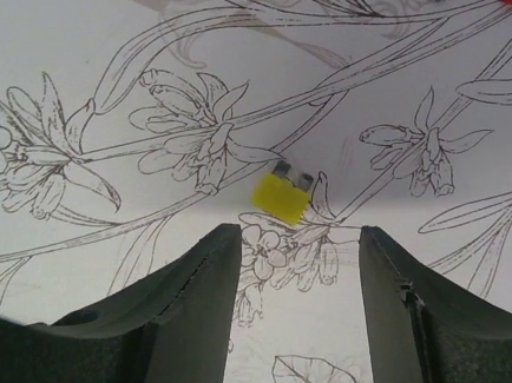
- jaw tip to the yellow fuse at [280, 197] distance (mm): 20
